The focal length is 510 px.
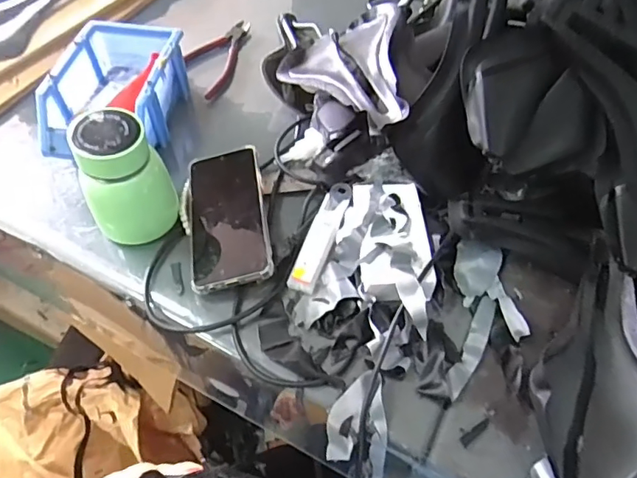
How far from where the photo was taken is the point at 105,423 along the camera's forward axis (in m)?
0.890

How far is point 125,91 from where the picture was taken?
62.3cm

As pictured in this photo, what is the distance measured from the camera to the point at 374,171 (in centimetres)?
53.8

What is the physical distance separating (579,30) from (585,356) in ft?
0.918

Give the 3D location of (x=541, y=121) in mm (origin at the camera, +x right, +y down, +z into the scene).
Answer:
(208, -110, 478)

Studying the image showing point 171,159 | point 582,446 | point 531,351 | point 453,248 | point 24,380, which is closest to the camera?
point 582,446

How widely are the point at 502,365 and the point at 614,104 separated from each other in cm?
25.2

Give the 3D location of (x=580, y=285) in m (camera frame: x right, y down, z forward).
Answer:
(0.246, 0.043, 0.482)

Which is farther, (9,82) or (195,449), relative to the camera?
(195,449)

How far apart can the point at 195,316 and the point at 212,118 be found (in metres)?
0.326

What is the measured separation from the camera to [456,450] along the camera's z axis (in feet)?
1.333

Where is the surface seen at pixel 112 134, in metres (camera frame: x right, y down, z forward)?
(-0.177, -0.090, 0.443)

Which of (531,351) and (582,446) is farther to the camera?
(531,351)

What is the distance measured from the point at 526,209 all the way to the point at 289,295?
0.253 metres

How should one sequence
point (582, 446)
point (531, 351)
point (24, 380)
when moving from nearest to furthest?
1. point (582, 446)
2. point (531, 351)
3. point (24, 380)

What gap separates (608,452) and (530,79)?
1.039ft

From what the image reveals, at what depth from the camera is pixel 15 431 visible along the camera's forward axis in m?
1.021

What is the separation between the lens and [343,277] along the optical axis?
48.9 cm

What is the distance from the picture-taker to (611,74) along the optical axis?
45.1 cm

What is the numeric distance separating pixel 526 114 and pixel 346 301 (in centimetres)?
23.9

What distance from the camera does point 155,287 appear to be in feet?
1.607

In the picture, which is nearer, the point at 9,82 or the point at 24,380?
the point at 9,82

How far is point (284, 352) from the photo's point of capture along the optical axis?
453 mm
